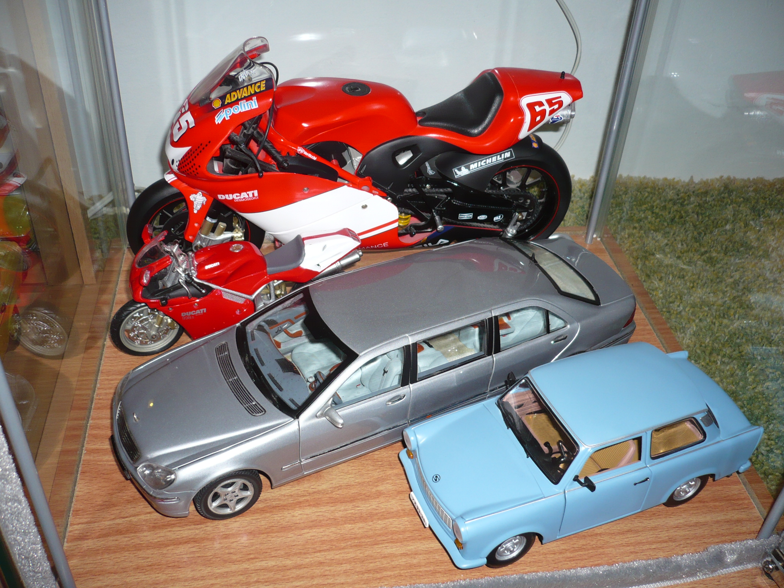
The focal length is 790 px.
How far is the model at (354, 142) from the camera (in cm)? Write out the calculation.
Edges: (135, 199), (571, 193)
Real size ≈ 31.6 cm
Apparent size = √((571 − 135)² + (199 − 193)²) = 436 px
Distance from the camera = focal length × real size / apparent size = 790 × 31.6 / 436 = 57.3 cm
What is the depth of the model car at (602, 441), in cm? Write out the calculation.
Edges: (415, 505), (728, 395)
Real size ≈ 18.7 cm
Apparent size = √((728 − 415)² + (505 − 395)²) = 332 px
Distance from the camera = focal length × real size / apparent size = 790 × 18.7 / 332 = 44.5 cm
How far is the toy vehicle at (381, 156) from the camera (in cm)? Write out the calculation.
Edges: (134, 201), (569, 196)
Real size ≈ 31.5 cm
Apparent size = √((569 − 134)² + (201 − 196)²) = 435 px
Distance from the camera = focal length × real size / apparent size = 790 × 31.5 / 435 = 57.2 cm
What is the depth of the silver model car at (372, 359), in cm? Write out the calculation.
Edges: (122, 465), (598, 256)
Real size ≈ 32.7 cm
Apparent size = √((598 − 122)² + (465 − 256)²) = 520 px
Distance from the camera = focal length × real size / apparent size = 790 × 32.7 / 520 = 49.7 cm
